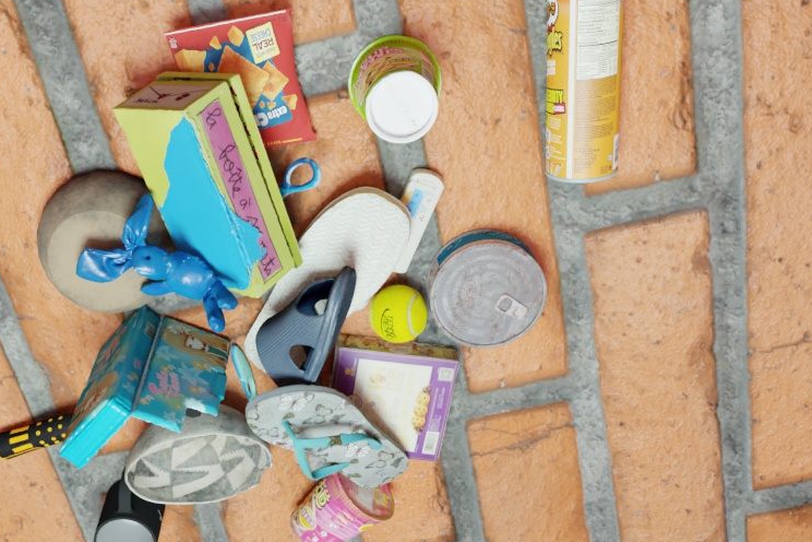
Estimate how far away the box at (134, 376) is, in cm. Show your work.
Endpoints: (146, 306), (78, 467)
True span ≈ 19.0 cm
Span in pixels = √((146 − 78)² + (467 − 306)²) = 175 px
Focal length ≈ 1000 px
Depth = focal length × true span / span in pixels = 1000 × 19.0 / 175 = 108.6 cm
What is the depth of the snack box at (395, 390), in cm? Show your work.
Endpoints: (331, 384), (454, 384)
True span ≈ 14.9 cm
Span in pixels = 454 − 331 = 123 px
Depth = focal length × true span / span in pixels = 1000 × 14.9 / 123 = 121.1 cm
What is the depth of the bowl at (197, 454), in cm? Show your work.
Endpoints: (125, 481), (266, 443)
True span ≈ 17.7 cm
Span in pixels = √((266 − 125)² + (481 − 443)²) = 146 px
Depth = focal length × true span / span in pixels = 1000 × 17.7 / 146 = 121.2 cm
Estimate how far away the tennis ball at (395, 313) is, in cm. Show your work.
Endpoints: (399, 283), (398, 343)
True span ≈ 6.8 cm
Span in pixels = √((399 − 398)² + (343 − 283)²) = 60 px
Depth = focal length × true span / span in pixels = 1000 × 6.8 / 60 = 113.3 cm
